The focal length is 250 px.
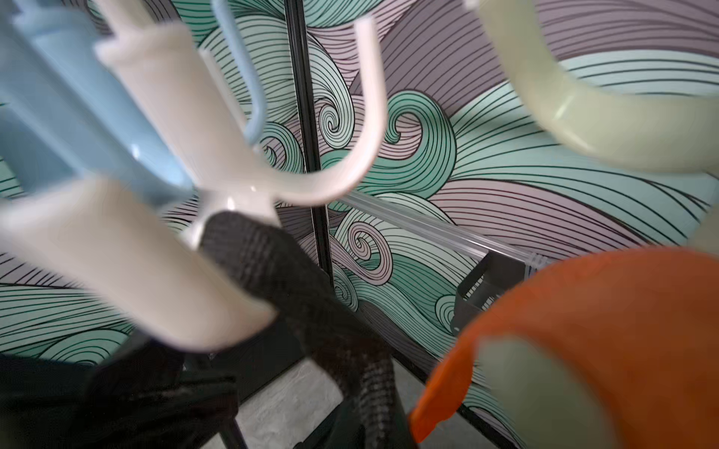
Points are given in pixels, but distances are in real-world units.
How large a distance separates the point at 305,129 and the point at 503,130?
0.469m

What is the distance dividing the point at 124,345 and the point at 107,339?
0.611 m

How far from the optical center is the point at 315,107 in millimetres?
637

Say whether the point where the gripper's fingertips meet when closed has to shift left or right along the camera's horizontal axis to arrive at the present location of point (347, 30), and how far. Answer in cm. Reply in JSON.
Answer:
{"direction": "left", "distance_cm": 3.7}

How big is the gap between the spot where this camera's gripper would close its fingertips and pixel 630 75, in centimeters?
38.2

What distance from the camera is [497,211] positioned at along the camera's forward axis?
408mm

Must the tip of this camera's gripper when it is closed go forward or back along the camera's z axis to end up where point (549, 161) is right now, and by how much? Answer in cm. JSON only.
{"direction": "forward", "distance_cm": 24.5}

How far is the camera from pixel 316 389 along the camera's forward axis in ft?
1.993

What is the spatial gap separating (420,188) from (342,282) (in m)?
0.445

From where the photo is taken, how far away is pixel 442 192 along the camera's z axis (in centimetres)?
46.6

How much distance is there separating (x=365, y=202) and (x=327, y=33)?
0.349 m

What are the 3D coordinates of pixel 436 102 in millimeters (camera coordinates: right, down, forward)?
(118, -186, 423)

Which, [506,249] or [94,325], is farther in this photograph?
[94,325]

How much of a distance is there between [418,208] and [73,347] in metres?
0.688

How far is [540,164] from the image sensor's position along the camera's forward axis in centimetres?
34.8

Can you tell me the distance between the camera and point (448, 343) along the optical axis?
22.64 inches

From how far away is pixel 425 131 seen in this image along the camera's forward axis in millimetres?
450

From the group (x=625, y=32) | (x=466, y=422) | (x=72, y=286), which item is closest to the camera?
(x=625, y=32)

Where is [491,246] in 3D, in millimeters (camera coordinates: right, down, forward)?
(202, 37, 405)

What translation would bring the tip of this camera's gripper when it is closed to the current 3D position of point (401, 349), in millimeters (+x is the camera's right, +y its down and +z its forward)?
(99, 282, 607)

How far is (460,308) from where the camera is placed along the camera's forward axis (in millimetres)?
319

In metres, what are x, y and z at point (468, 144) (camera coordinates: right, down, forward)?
(0.166, -0.116, 0.408)

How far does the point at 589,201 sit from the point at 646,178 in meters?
0.054

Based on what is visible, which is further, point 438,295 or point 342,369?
point 438,295

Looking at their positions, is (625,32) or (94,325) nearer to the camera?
(625,32)

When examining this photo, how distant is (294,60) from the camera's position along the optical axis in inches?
23.20

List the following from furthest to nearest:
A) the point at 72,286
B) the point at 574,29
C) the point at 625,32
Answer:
the point at 72,286 → the point at 574,29 → the point at 625,32
